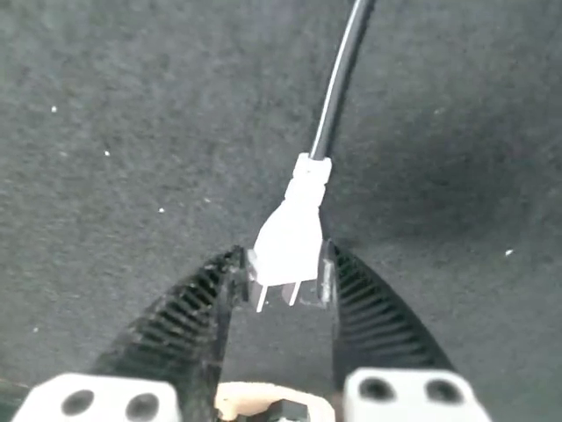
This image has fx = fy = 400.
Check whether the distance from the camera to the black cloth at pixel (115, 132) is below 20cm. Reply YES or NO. YES
